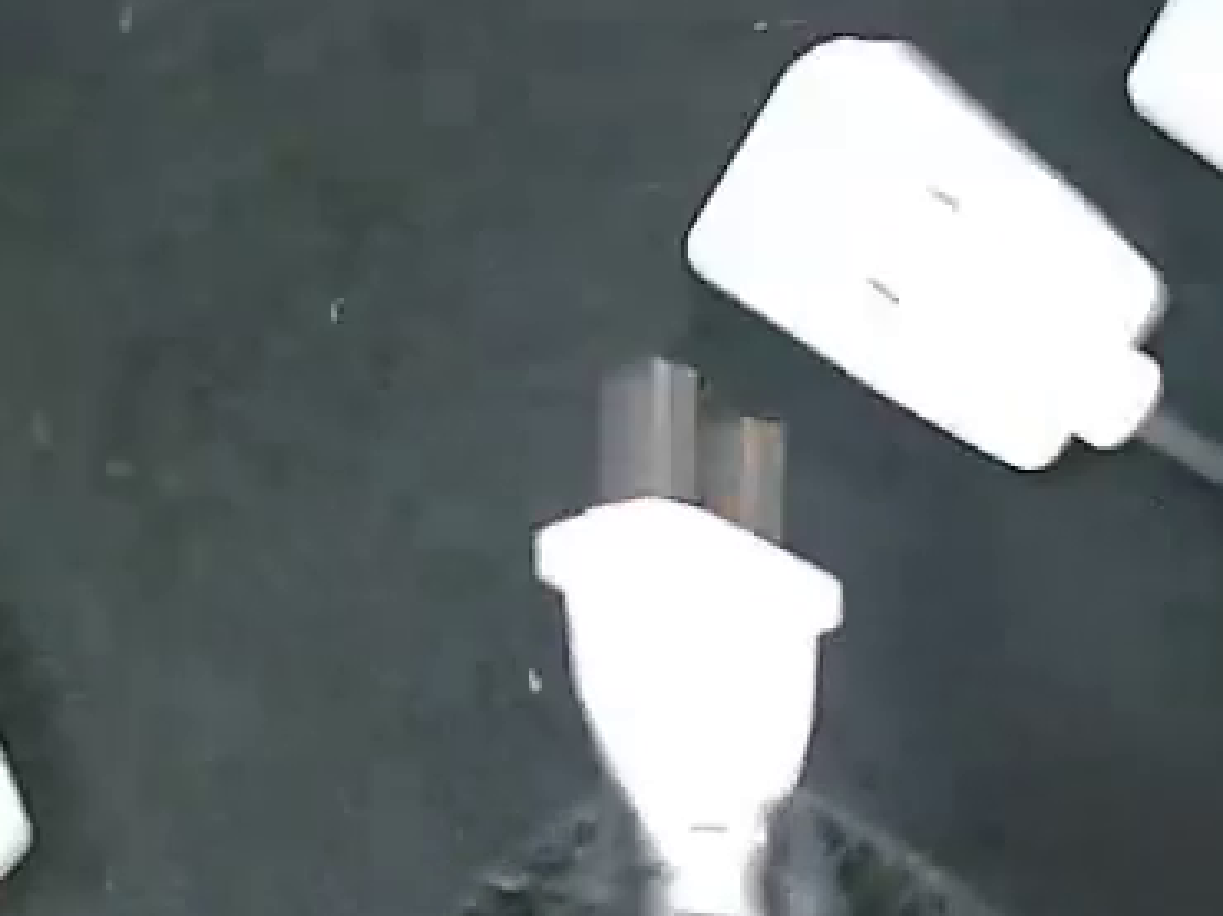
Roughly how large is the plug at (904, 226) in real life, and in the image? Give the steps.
Real span ≈ 5.9 cm
Edge pixels: (752, 127), (1159, 392)
Span in pixels = √((1159 − 752)² + (392 − 127)²) = 486 px
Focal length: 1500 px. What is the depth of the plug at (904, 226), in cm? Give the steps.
Distance = focal length × real span / span in pixels = 1500 × 5.9 / 486 = 18.2 cm
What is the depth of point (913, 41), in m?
0.182
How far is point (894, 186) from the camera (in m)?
0.167
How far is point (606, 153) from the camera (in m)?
0.180
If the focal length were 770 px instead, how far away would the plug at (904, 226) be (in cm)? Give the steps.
Distance = focal length × real span / span in pixels = 770 × 5.9 / 486 = 9.3 cm
